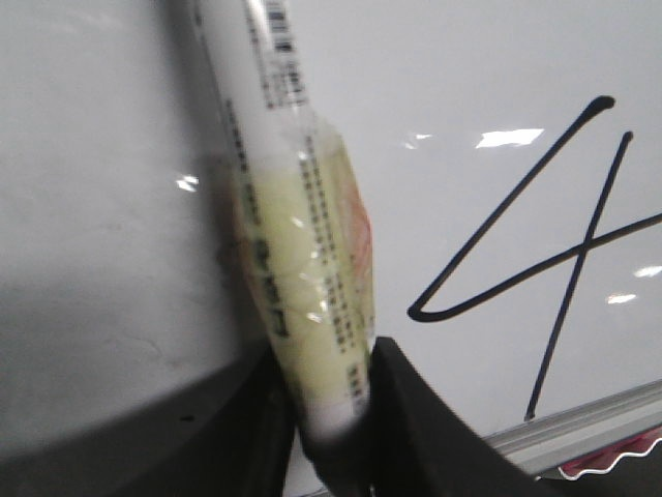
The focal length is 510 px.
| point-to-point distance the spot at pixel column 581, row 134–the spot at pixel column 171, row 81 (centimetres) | 10.5 |
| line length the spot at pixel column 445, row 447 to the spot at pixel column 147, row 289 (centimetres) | 6.6 |
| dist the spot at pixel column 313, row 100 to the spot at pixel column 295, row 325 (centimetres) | 4.8 |
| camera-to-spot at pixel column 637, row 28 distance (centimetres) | 13.3 |
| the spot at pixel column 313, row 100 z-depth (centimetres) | 10.6 |
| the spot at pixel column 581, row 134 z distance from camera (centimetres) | 13.7 |
